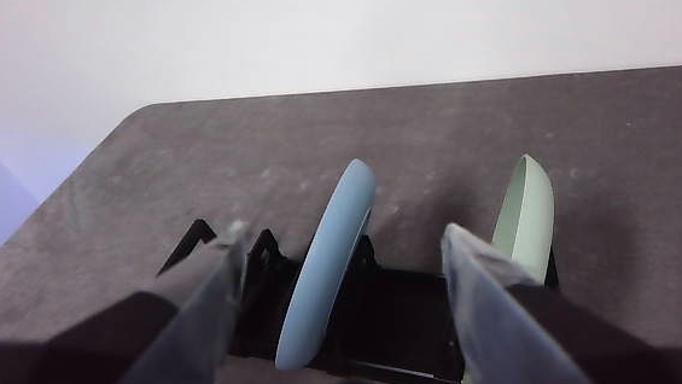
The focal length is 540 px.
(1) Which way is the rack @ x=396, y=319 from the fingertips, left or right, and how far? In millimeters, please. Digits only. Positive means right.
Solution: +50
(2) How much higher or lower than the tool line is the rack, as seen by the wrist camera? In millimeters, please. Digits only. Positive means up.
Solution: -292
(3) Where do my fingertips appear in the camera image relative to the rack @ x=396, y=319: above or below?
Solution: above
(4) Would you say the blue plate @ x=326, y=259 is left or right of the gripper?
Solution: left
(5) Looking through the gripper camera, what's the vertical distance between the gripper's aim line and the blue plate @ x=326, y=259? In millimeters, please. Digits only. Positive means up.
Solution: -162
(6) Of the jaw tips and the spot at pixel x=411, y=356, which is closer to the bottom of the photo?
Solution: the spot at pixel x=411, y=356
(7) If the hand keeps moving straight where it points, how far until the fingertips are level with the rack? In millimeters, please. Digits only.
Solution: 322
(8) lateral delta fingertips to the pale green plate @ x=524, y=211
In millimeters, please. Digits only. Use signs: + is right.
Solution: +117
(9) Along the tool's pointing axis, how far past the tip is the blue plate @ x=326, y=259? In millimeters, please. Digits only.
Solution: 232
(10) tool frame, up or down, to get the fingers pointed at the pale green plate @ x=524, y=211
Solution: down
